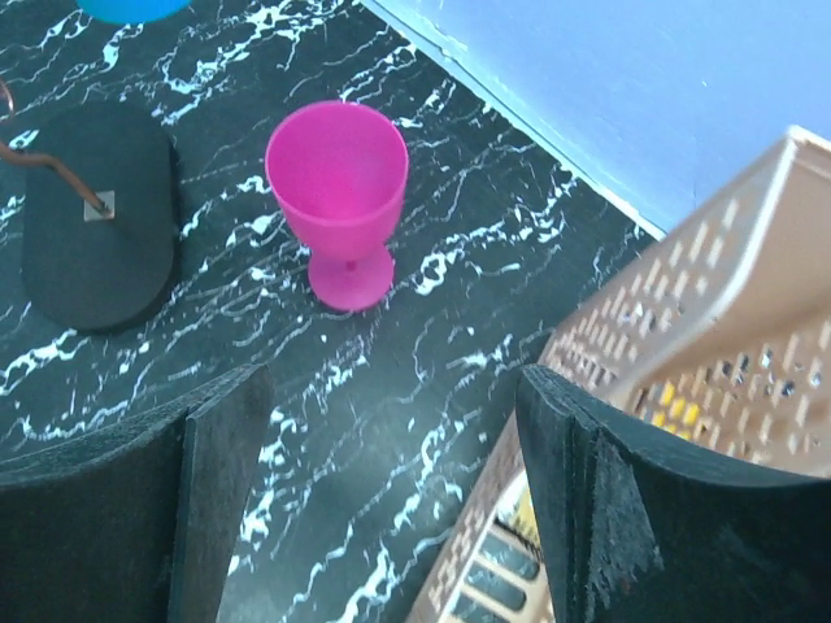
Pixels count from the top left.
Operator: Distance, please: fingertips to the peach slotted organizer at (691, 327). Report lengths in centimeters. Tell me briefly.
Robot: My estimate: 11.6 cm.
